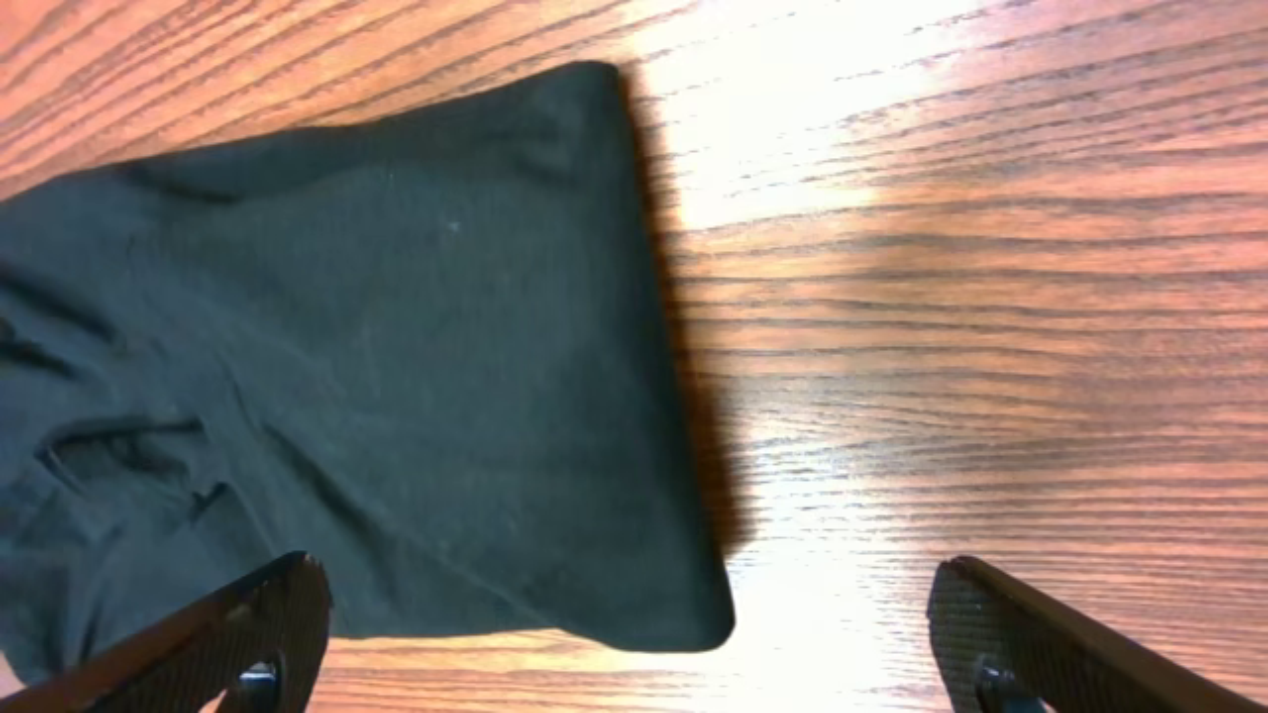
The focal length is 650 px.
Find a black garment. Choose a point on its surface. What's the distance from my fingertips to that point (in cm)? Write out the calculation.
Where the fingertips would meet: pixel (626, 589), depth ≈ 9.5 cm
Black garment: pixel (337, 365), depth ≈ 21.8 cm
Forward = object depth − fingertip depth = 21.8 − 9.5 = 12.3 cm
Right of the fingertips ≈ -9.9 cm
Down from the fingertips ≈ -3.1 cm
Straight-line distance = √(forward² + right² + down²) = √(12.3² + (-9.9)² + (-3.1)²) = 16.1 cm
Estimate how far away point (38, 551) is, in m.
0.309
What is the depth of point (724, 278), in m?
0.186
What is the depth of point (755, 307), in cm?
18.6
